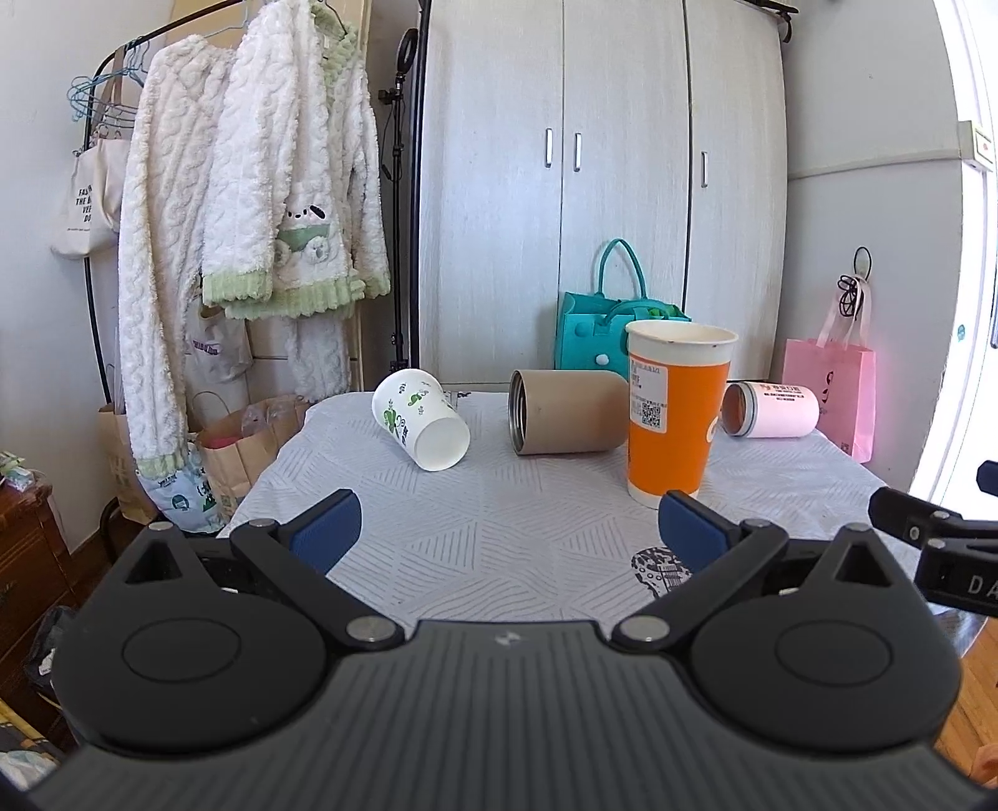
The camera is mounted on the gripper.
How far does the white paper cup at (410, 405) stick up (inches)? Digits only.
2.4
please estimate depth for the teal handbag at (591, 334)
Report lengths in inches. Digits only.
38.1
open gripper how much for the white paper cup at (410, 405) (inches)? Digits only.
2.2
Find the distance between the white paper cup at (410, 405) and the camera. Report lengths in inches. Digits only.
15.1
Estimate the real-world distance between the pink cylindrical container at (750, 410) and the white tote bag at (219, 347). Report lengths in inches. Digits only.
49.7
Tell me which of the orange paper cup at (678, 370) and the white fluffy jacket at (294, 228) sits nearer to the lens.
orange paper cup
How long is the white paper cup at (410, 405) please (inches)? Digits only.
3.9
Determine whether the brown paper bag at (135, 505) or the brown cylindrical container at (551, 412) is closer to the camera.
brown cylindrical container
